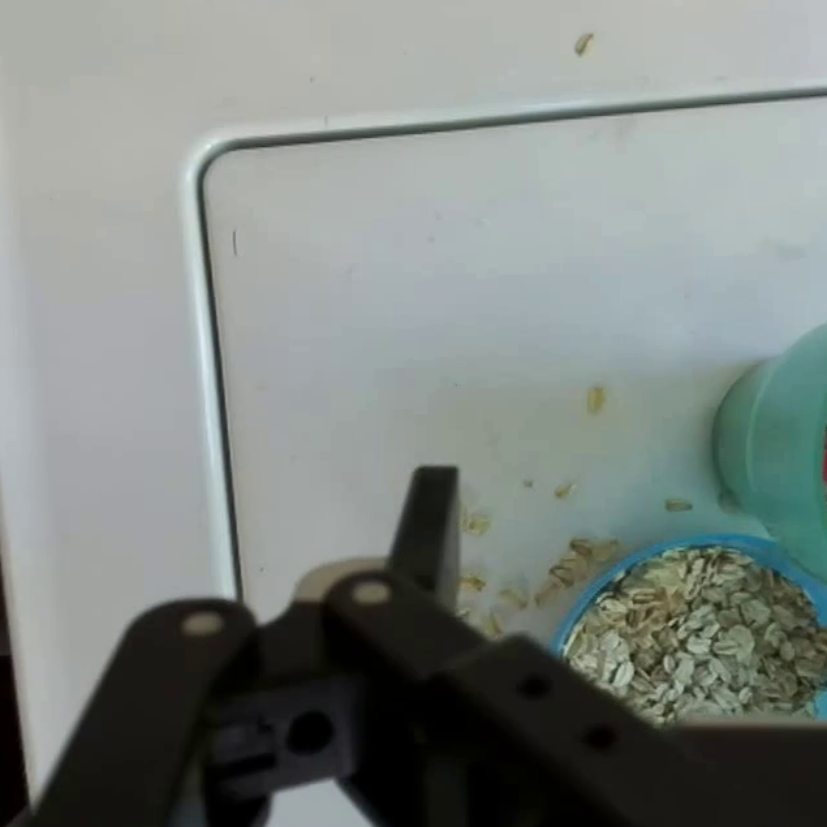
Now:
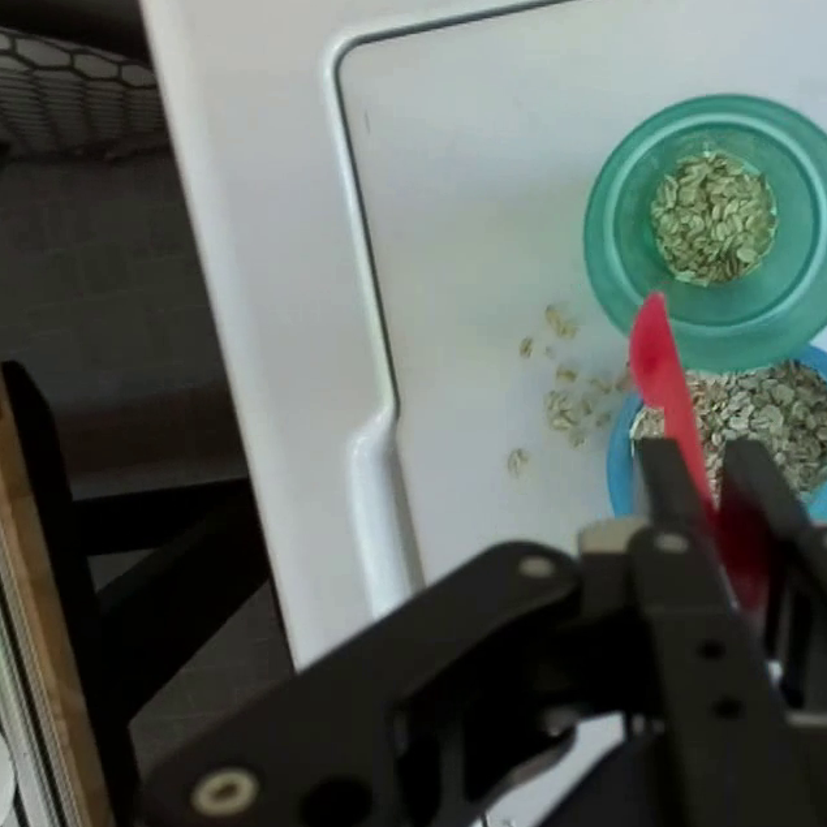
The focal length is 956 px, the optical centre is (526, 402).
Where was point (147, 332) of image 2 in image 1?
out of view
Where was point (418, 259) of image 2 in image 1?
[288, 421]
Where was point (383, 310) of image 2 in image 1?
[234, 485]
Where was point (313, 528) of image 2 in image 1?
hidden
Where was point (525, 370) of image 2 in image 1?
hidden
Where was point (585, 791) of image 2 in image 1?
on the gripper
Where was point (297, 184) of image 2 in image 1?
[132, 314]
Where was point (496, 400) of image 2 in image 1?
hidden
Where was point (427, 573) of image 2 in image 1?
out of view
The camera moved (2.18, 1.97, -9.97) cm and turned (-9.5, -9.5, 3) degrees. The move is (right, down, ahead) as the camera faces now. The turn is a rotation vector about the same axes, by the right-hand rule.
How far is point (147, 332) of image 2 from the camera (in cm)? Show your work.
Same point in image 1: out of view, so can't triangulate
Depth ≈ 144.3 cm
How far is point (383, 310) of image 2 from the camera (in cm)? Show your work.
Same point in image 1: (234, 485)
Lens distortion: small
Without the rotation = (234, 485) rotated by (9.5, 9.5, -3) degrees = (401, 336)
Parallax in y = 336 - 310 = 26 px
Pixels from centre = 336 - 402 = -66 px
Depth = (focal length × move down - pixels from centre × move ahead) / parallax = (956 × 1.97 - (-66) × (-9.97)) / 26 = (1883.32 - 658.02) / 26 = 1225.3 / 26 = 47.1 cm
